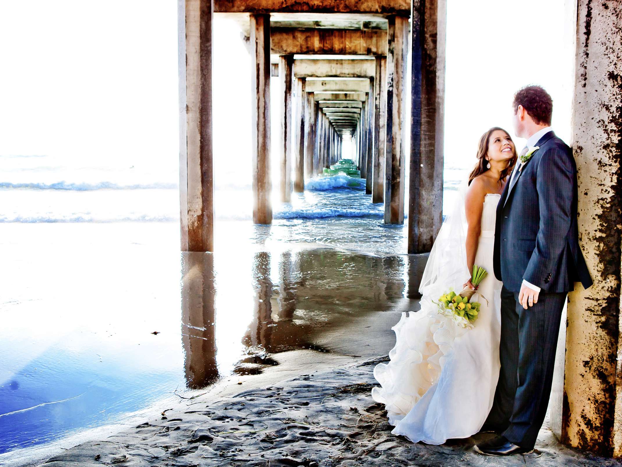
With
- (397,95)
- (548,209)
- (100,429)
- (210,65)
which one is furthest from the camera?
(397,95)

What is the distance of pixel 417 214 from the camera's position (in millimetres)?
7999

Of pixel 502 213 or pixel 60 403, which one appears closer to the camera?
pixel 502 213

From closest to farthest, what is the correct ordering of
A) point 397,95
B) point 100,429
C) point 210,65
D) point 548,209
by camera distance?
1. point 548,209
2. point 100,429
3. point 210,65
4. point 397,95

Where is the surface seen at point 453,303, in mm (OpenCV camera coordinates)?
(692, 340, 2620)

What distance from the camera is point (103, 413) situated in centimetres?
298

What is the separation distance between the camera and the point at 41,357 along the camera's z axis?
3831mm

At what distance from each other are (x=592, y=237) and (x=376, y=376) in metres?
1.33

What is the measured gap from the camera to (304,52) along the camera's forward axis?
50.1ft

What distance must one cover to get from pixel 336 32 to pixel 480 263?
13.5m

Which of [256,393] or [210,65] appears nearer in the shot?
[256,393]

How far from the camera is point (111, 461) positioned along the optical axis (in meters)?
2.32

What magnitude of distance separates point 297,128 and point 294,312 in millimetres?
16515

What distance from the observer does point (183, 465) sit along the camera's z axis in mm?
2284

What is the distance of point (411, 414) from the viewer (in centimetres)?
258

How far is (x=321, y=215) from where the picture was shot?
1428 cm

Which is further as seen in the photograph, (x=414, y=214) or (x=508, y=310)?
(x=414, y=214)

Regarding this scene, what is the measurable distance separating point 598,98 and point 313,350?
8.30ft

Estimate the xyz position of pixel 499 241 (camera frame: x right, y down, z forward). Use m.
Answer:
(0.88, 0.04, 2.51)

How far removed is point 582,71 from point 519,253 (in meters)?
0.82

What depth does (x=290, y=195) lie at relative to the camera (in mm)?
18089

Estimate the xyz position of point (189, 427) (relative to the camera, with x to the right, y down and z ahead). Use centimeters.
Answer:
(-60, 96, 267)

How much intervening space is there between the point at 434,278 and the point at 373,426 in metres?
0.86
